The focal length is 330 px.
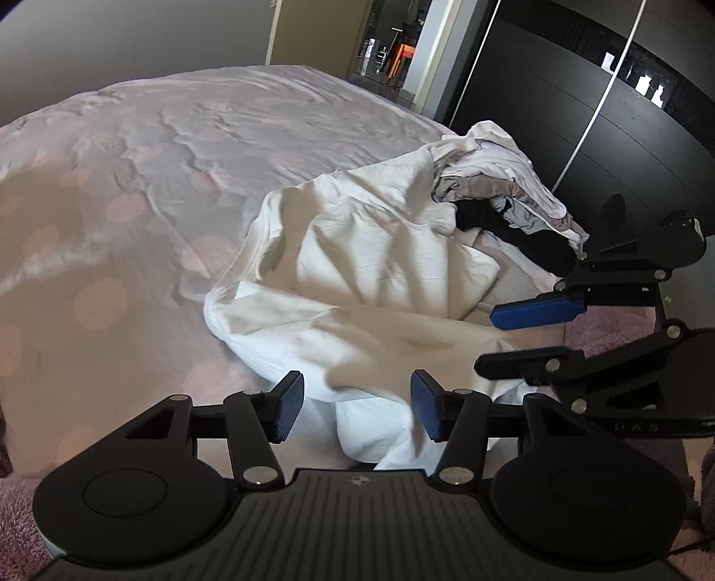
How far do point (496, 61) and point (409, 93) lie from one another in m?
1.762

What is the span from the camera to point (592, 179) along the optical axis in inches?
52.85

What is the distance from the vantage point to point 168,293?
330 millimetres

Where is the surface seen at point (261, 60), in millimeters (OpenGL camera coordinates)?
(-618, 1500, -1639)

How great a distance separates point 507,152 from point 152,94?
3.249 feet

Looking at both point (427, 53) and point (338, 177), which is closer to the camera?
point (338, 177)

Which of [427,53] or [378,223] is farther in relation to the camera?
[427,53]

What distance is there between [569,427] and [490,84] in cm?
207.2

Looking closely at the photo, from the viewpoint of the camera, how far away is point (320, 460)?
265 millimetres

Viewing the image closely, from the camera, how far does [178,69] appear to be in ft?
4.479

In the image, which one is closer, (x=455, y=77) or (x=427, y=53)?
(x=455, y=77)

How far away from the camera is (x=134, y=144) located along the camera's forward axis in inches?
20.26

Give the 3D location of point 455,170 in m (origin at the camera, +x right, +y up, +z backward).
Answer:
(0.175, 0.234, -0.559)

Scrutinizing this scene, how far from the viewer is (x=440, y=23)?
2294 mm

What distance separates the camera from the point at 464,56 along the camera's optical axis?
1.549 metres

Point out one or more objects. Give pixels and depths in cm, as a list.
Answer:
- white garment (358, 286): 38.9 cm
- bed (134, 188): 43.0 cm

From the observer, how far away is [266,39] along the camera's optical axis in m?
1.533

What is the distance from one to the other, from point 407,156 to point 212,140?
38.7 cm
